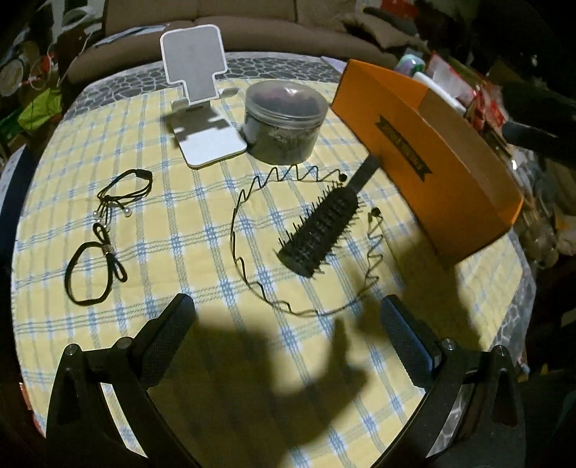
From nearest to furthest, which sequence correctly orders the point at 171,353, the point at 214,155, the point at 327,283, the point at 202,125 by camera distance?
1. the point at 171,353
2. the point at 327,283
3. the point at 214,155
4. the point at 202,125

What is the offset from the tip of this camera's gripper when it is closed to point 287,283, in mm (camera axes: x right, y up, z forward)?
(1, -3, 31)

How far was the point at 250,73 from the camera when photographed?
0.34 m

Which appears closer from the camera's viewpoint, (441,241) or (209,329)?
(209,329)

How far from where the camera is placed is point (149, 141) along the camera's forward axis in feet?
0.67

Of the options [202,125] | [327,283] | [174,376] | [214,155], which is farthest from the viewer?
[202,125]

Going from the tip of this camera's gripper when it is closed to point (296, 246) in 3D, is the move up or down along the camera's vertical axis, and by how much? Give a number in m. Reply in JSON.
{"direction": "up", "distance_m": 0.024}

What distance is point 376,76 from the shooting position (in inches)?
10.81

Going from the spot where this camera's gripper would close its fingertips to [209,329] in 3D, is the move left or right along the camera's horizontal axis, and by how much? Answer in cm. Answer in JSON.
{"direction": "left", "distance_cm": 5.1}

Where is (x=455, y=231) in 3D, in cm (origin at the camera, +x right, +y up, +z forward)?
(17.7, 0.1, 18.3)

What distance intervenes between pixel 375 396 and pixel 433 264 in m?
0.15

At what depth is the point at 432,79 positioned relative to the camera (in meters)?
0.43

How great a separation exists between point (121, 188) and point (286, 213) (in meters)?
0.16

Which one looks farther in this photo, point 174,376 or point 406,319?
point 174,376

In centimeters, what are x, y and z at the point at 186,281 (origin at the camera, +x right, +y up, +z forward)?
(-7.1, -3.5, 14.5)

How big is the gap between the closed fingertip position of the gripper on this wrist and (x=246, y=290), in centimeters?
3.7

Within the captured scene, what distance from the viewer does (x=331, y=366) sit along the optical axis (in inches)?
5.37

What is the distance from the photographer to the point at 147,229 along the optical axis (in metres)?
0.15

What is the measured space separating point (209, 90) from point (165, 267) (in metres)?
0.17

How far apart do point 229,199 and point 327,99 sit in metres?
0.27

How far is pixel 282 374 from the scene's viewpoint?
12.8 centimetres

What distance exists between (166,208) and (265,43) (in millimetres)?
969

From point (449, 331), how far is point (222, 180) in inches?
10.74

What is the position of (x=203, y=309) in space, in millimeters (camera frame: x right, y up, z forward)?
(-56, -53, 139)

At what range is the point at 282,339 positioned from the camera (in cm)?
14.1

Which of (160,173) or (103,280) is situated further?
(160,173)

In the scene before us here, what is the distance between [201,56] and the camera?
0.518 ft
